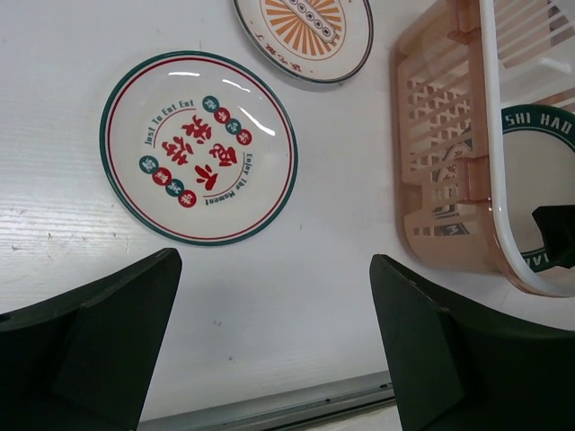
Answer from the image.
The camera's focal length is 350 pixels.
The surface at (x=261, y=49) and the surface at (x=137, y=83): which is further from the camera?
=> surface at (x=261, y=49)
Compute the depth of the surface at (x=365, y=131) in camera coordinates. (Unit: cm) Digits only.
=> 47.5
Depth of the surface at (x=449, y=202) from the viewer in cm? Digits only.
=> 39.4
